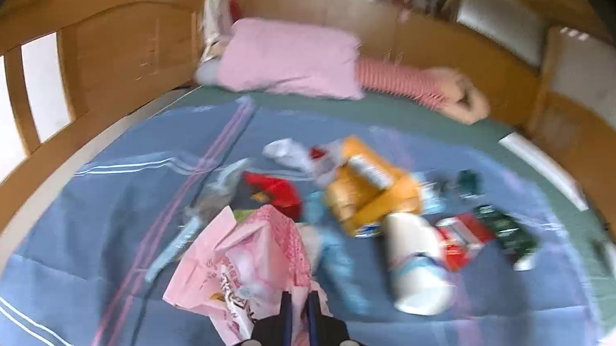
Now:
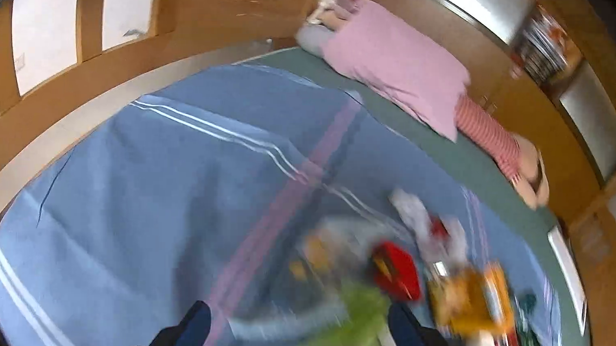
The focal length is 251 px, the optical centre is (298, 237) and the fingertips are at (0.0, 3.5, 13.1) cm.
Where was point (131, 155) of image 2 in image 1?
[77, 204]
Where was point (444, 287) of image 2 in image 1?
[331, 191]
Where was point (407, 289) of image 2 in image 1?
[284, 203]
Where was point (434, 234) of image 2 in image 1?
[316, 160]
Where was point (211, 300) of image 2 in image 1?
[132, 267]
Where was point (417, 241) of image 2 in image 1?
[306, 173]
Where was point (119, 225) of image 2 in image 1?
[73, 245]
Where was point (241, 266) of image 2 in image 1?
[151, 239]
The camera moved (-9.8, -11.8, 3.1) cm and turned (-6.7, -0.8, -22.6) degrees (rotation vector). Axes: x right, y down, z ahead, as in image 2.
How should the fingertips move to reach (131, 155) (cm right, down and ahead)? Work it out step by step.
In image 1: (77, 204)
Lens distortion: too large to triangulate
Estimated depth: about 24.3 cm
Right of the camera: about -20.3 cm
Down from the camera: about -9.9 cm
Offset = (right, down, depth) - fingertips = (-20.3, -9.9, 24.3) - (0.0, 3.5, 13.1) = (-20.3, -13.4, 11.2) cm
Between the fingers? no
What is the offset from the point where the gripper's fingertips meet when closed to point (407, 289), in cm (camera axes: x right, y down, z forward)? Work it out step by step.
In image 1: (284, 203)
Lens distortion: small
Corrected for the turn = (284, 203) rotated by (6.7, 0.8, 22.6) degrees = (307, 171)
Disparity in y = 171 - 289 = -118 px
Pixels from centre = 171 - 237 = -66 px
Depth = (focal length * move down - pixels from centre * move ahead) / disparity = (251 * (-11.8) - (-66) * 3.1) / (-118) = (-2961.8 - (-204.6)) / (-118) = -2757.2 / (-118) = 23.4 cm
Right of the camera: about 11.1 cm
Down from the camera: about 5.3 cm
Offset = (right, down, depth) - fingertips = (11.1, 5.3, 23.4) - (0.0, 3.5, 13.1) = (11.1, 1.8, 10.3) cm
Between the fingers? no
